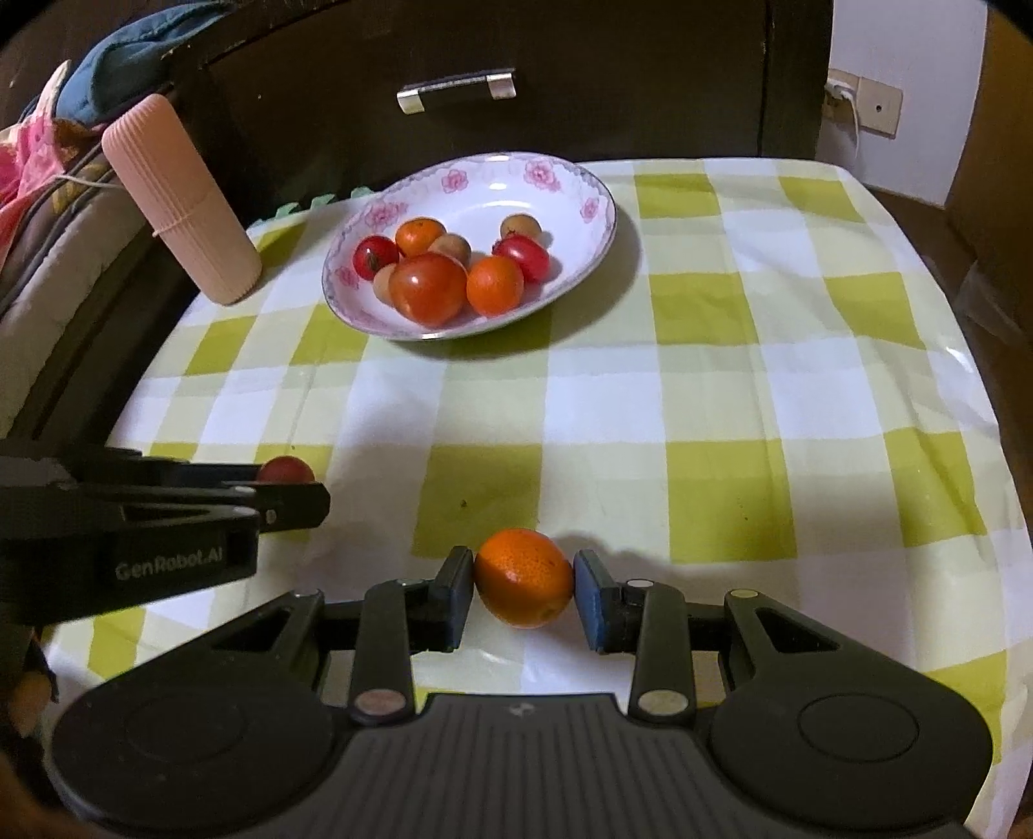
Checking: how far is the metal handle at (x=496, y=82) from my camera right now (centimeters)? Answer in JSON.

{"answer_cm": 27.0}

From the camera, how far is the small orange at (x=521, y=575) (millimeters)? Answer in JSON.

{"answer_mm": 134}

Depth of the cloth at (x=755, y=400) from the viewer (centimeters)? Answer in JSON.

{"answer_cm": 21.3}

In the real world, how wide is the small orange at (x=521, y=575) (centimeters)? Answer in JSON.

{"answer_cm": 2.8}

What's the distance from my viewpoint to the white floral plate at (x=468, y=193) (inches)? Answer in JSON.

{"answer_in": 12.5}

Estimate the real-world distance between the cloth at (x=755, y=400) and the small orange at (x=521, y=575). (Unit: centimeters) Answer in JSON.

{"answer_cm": 15.1}

